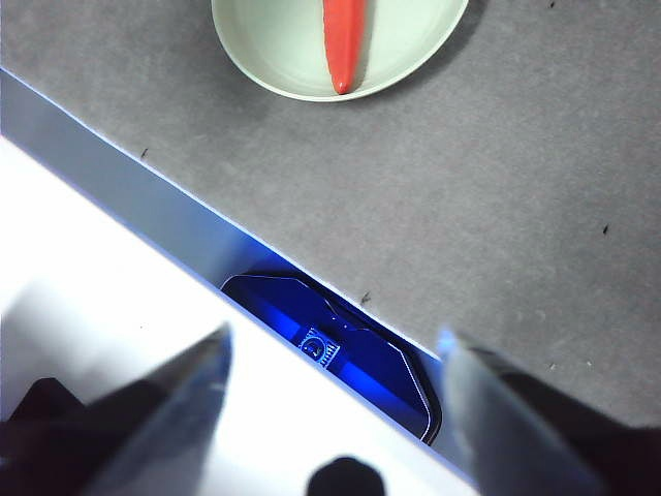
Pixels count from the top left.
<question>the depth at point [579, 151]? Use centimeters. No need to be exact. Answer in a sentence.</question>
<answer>In this image, the depth of point [579, 151] is roughly 31cm.</answer>
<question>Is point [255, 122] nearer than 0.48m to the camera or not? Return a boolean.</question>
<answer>True</answer>
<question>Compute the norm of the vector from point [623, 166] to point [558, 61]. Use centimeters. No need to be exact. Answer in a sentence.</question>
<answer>The segment joining point [623, 166] and point [558, 61] has a length of 9cm.</answer>
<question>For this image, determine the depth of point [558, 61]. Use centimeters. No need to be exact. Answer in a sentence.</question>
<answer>In camera coordinates, point [558, 61] has a depth of 32cm.</answer>
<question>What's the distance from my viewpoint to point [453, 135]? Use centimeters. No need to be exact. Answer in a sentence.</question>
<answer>The camera is separated from point [453, 135] by 33cm.</answer>
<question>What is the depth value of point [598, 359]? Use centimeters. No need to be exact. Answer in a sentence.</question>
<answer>The distance between the lens and point [598, 359] is 29cm.</answer>
